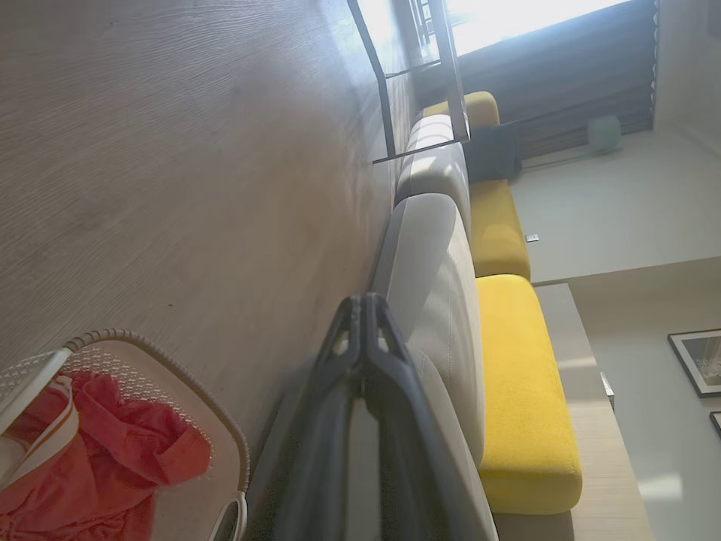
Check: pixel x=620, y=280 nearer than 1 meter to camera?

no

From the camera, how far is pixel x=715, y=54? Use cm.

approx. 270.9 centimeters

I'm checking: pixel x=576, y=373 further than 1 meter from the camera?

yes

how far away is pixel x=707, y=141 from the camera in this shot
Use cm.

approx. 314.9 centimeters

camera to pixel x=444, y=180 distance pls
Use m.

approx. 1.963 meters

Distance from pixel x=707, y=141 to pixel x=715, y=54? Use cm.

approx. 78.5 centimeters

